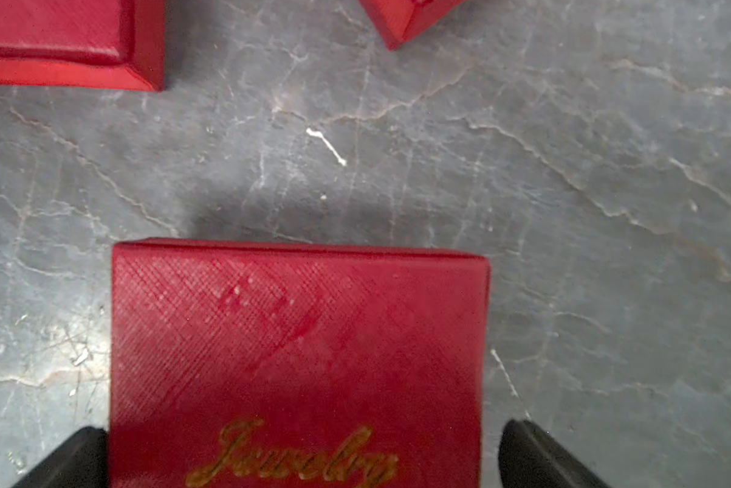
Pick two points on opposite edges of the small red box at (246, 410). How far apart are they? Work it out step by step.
Physical size ≈ 7.9 cm
Endpoints: (109, 407), (480, 416)
Size in pixels = √((480 − 109)² + (416 − 407)²) = 371 px
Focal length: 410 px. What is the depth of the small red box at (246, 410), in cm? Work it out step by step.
Depth = focal length × physical size ÷ size in pixels = 410 × 7.9 ÷ 371 = 8.7 cm
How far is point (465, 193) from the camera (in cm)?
12.6
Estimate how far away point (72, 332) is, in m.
0.124
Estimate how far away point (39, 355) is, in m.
0.123
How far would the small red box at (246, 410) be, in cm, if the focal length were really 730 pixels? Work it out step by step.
Depth = focal length × physical size ÷ size in pixels = 730 × 7.9 ÷ 371 = 15.5 cm
